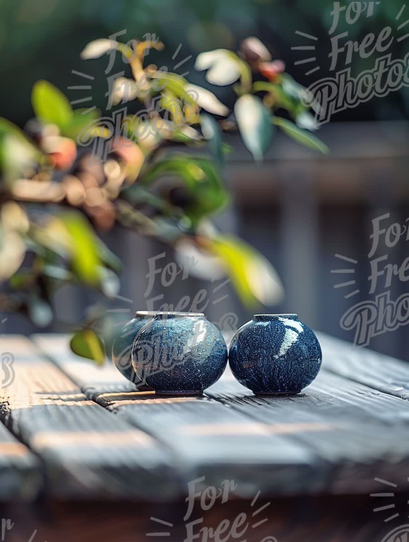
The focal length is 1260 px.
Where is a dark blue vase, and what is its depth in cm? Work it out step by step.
Pixel: (180, 353)
Opposite edges: (132, 354), (226, 353)
Span in the image = √((226 - 132)² + (354 - 353)²) = 94 px
Physical span ≈ 9.1 cm
Depth = focal length · physical span / span in the image = 1260 · 9.1 / 94 = 122.0 cm
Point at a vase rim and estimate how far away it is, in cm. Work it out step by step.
Pixel: (177, 314)
Opposite edges: (155, 314), (203, 314)
Span in the image = 203 - 155 = 48 px
Physical span ≈ 4.7 cm
Depth = focal length · physical span / span in the image = 1260 · 4.7 / 48 = 123.4 cm
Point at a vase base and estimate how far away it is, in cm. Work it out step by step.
Pixel: (179, 394)
Opposite edges: (156, 394), (202, 394)
Span in the image = 202 - 156 = 46 px
Physical span ≈ 4.6 cm
Depth = focal length · physical span / span in the image = 1260 · 4.6 / 46 = 126.0 cm
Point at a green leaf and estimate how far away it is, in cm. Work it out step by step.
Pixel: (195, 183)
Opposite edges: (161, 160), (223, 205)
Span in the image = √((223 - 161)² + (205 - 160)²) = 77 px
Physical span ≈ 6.2 cm
Depth = focal length · physical span / span in the image = 1260 · 6.2 / 77 = 101.5 cm
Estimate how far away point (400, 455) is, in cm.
94.9
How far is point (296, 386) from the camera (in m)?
1.232
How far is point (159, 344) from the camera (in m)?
1.203
